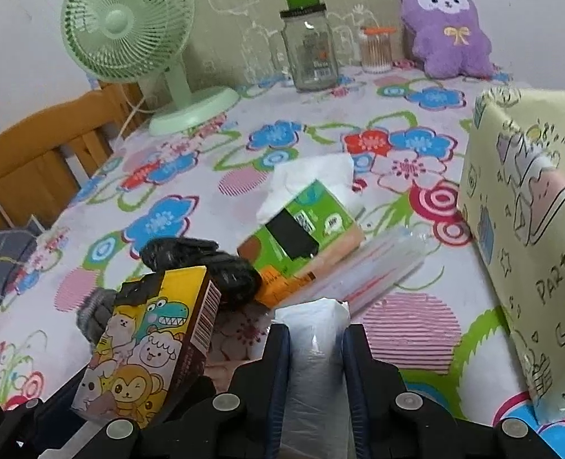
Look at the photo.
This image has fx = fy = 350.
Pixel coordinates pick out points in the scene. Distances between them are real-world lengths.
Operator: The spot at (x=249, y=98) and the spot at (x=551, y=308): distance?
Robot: 56.7cm.
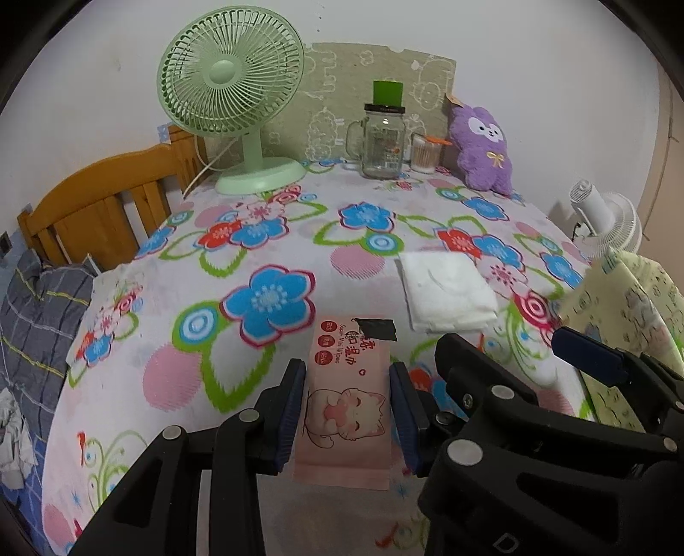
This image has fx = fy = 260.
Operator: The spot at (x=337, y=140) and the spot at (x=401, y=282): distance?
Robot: 43.2cm.
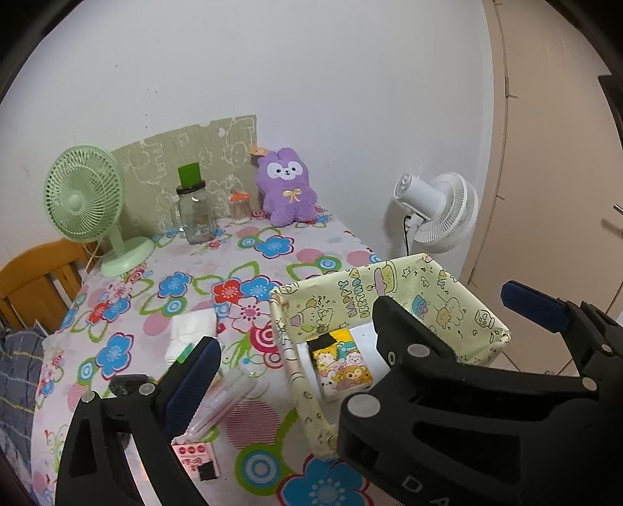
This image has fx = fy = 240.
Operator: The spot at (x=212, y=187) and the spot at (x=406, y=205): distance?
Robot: 57.2cm.
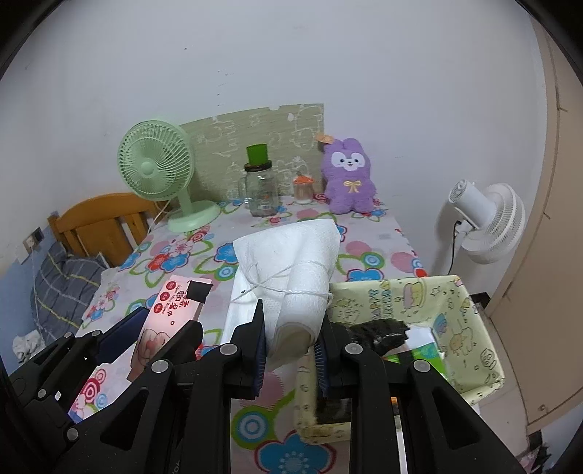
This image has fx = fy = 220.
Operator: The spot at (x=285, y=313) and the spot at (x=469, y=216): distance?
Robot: 71.2cm.
